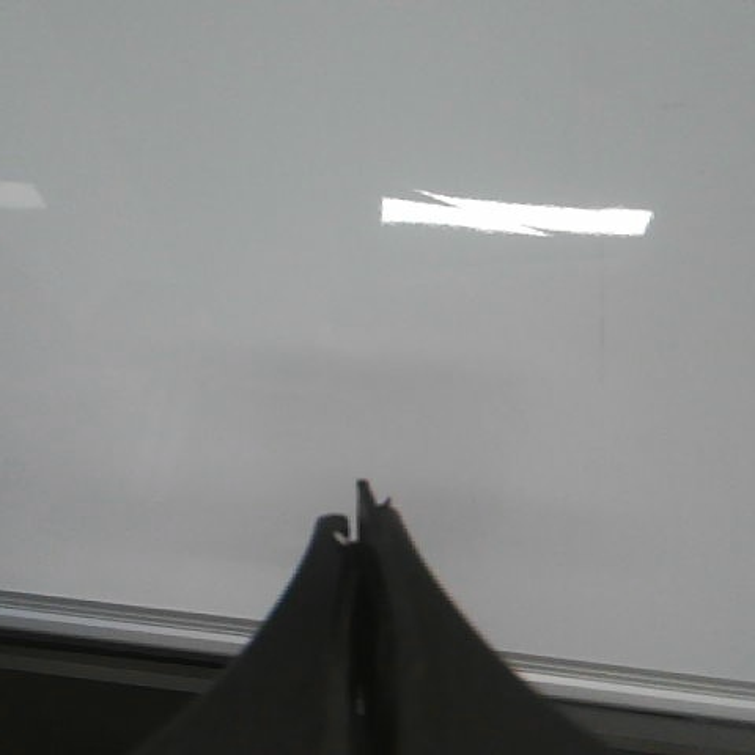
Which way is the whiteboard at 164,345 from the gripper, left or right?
Left.

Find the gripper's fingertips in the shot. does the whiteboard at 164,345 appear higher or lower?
Higher.

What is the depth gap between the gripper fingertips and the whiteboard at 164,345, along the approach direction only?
9.5 inches.

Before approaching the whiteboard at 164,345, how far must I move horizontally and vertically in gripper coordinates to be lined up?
Left: 3.5 inches / down: 1.9 inches.

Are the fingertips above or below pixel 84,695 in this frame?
Above.

